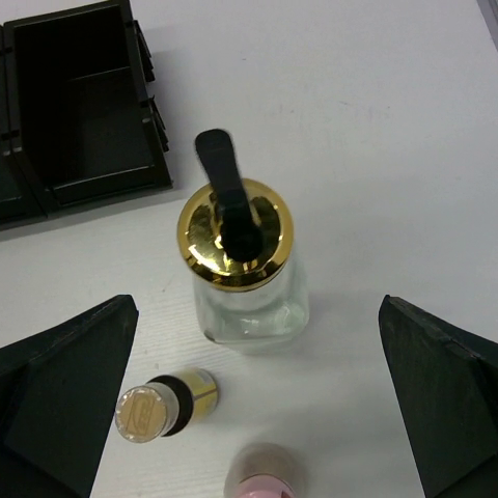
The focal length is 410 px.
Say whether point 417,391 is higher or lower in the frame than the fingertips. lower
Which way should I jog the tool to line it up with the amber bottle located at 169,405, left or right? left
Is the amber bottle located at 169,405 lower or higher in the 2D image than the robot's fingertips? lower
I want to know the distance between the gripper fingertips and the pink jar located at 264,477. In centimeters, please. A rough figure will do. 17 cm
